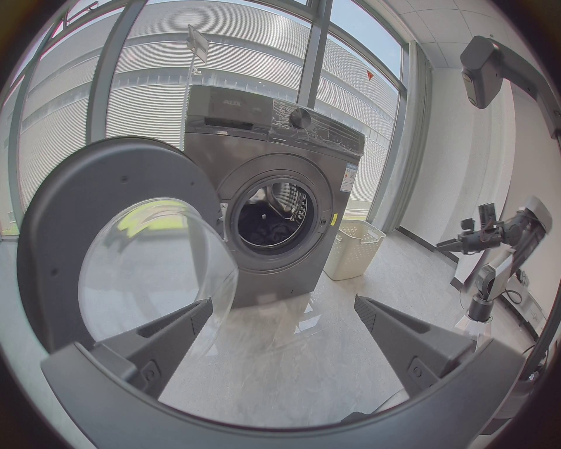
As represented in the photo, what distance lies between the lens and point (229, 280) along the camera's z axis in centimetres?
30.0

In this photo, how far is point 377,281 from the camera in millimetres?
975

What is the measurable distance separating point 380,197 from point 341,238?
1.512 m

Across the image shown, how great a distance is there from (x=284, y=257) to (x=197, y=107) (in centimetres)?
56.3

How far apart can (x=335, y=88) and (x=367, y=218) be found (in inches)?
67.61

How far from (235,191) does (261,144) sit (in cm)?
14.7

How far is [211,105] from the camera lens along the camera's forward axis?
275mm

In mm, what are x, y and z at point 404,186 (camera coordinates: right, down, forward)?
(1660, -504, 1638)

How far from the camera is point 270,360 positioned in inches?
18.27

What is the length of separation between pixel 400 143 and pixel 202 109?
216.3 cm

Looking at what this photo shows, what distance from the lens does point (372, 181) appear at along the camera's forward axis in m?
1.768

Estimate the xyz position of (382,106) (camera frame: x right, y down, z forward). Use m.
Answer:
(1.188, -1.369, 1.267)

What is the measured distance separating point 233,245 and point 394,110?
2.418 metres

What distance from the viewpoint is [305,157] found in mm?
431

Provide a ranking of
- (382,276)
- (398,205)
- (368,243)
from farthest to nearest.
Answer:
(398,205) → (382,276) → (368,243)

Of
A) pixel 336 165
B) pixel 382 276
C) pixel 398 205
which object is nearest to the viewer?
pixel 336 165

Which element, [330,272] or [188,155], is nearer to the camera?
[188,155]

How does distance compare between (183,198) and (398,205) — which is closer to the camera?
(183,198)

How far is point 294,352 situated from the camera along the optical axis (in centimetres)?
50.9

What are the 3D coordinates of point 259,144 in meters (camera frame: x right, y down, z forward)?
(-0.052, -0.208, 0.367)

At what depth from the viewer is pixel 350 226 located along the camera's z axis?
1.077 m

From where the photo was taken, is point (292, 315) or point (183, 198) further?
point (292, 315)

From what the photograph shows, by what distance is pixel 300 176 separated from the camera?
0.469 metres
